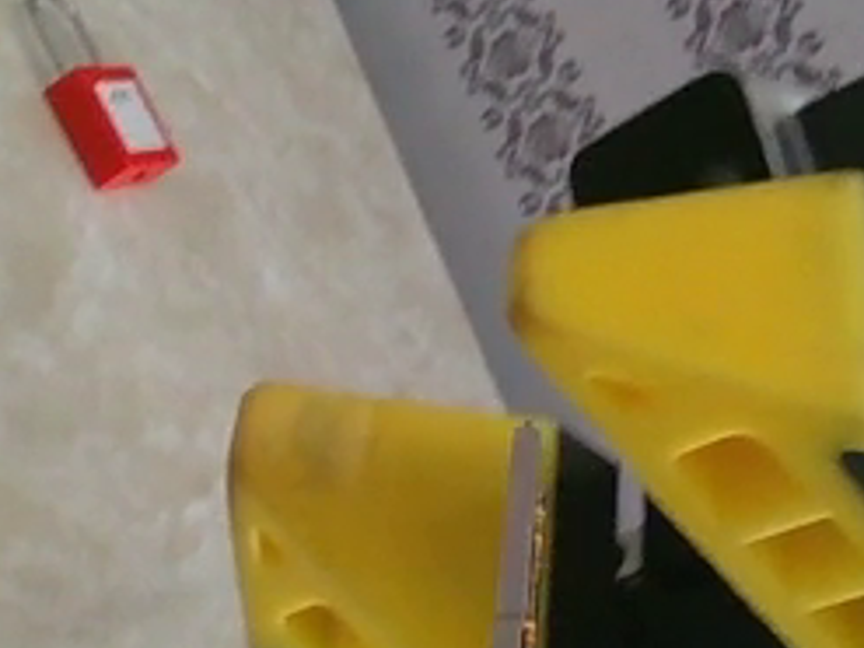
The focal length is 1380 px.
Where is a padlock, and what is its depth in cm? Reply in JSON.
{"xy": [99, 103], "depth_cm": 53.3}
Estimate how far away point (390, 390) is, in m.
0.665
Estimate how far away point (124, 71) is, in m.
0.556
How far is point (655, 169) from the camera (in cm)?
24.1
